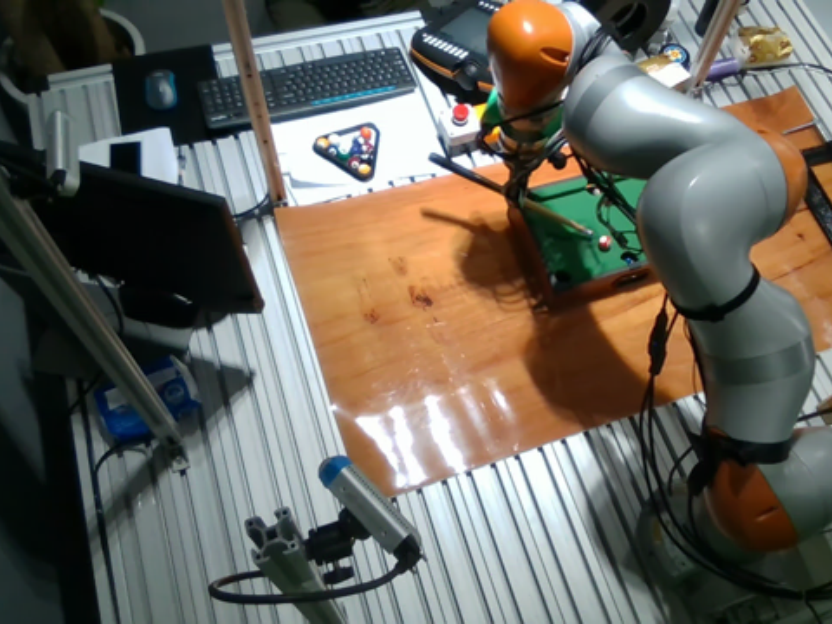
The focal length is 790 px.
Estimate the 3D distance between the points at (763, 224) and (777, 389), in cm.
19.5
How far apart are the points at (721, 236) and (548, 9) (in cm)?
45.4
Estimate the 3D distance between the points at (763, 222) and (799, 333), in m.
0.142
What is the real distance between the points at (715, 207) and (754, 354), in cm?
18.6
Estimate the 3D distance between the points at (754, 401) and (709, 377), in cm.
6.5
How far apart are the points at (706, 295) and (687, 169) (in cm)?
14.5
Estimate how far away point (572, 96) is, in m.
1.023
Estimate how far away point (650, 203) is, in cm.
89.1
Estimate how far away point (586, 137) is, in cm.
101.1
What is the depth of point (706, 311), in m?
0.914
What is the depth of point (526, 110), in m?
1.194
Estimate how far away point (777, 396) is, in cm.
92.9
